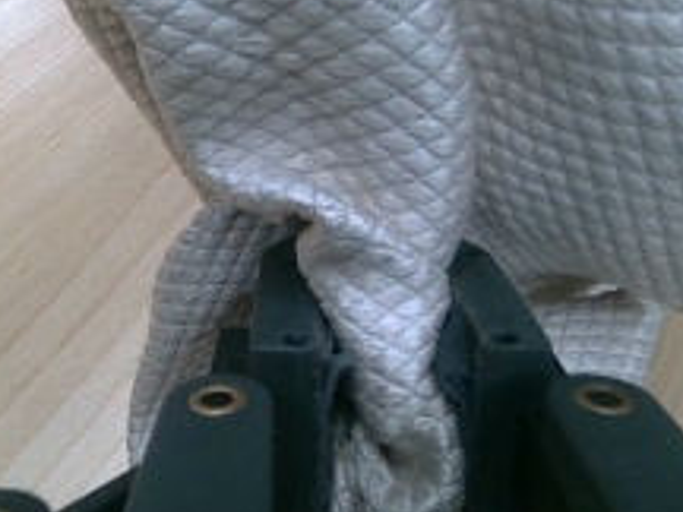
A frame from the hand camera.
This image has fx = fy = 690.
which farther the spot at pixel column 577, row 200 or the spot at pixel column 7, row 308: spot at pixel column 7, row 308
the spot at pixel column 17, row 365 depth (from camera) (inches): 6.6
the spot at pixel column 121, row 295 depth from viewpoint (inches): 7.2
